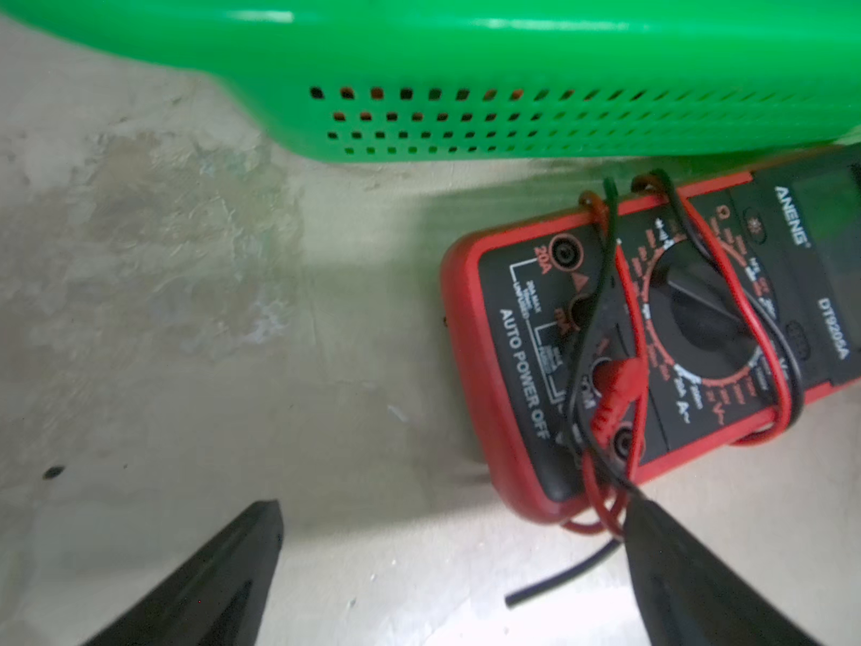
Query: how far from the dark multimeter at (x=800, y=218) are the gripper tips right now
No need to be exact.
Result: 0.15 metres, roughly.
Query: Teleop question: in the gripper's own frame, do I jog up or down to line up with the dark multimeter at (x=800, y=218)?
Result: The gripper should go up.
